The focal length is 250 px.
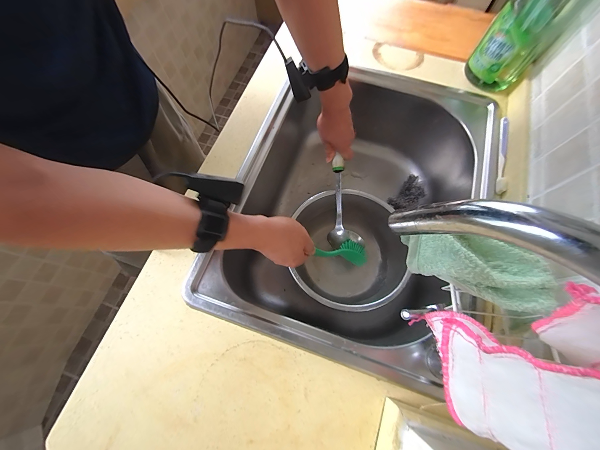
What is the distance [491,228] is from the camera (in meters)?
0.148

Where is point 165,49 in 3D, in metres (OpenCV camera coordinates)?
(-0.591, -0.768, 1.111)

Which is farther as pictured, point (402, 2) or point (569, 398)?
point (402, 2)

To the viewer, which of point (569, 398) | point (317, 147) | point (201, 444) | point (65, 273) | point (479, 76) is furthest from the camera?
point (65, 273)

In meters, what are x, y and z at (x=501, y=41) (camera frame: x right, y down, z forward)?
(0.392, -0.359, 0.494)

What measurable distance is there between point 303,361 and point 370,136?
62.5cm

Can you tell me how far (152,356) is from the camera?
14.78 inches

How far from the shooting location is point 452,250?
29.2 centimetres

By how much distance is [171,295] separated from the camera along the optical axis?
1.326 ft

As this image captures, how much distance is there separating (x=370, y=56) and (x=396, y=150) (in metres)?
0.278

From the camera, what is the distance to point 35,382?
97.2 centimetres

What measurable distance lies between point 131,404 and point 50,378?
3.600 ft

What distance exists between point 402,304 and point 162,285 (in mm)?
482

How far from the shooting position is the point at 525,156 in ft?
1.521

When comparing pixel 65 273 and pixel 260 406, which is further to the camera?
pixel 65 273

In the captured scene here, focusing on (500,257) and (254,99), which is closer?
(500,257)

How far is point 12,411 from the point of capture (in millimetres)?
912

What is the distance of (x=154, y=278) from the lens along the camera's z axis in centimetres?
41.6

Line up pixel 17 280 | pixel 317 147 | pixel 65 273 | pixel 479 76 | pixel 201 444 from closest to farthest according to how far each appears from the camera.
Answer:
pixel 201 444, pixel 479 76, pixel 317 147, pixel 17 280, pixel 65 273

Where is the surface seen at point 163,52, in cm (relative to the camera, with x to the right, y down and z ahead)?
(-59.4, -75.0, 110.4)

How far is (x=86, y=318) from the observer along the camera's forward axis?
114.4 cm

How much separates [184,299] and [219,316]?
6.5 cm

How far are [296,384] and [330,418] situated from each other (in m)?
0.062
